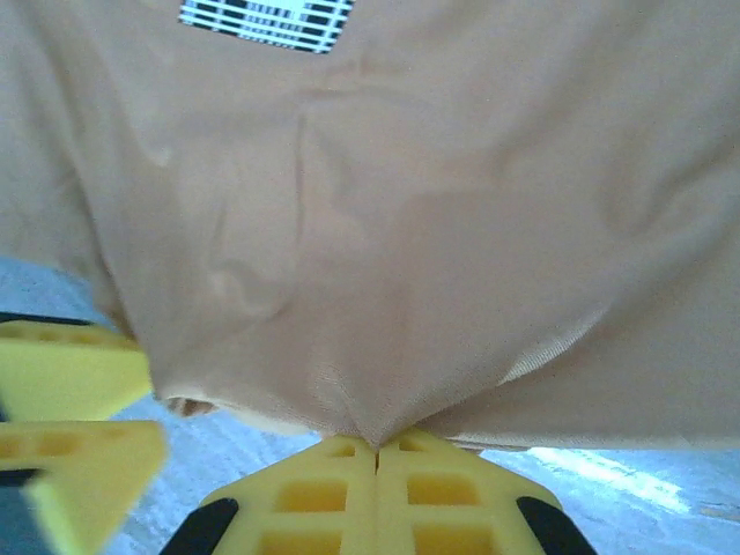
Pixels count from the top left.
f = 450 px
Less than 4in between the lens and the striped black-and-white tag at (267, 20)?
No.
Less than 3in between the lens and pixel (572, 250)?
No.
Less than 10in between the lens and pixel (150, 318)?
Yes.
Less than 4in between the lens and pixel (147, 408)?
No.
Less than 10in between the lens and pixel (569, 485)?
Yes.
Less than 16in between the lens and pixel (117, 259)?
Yes.
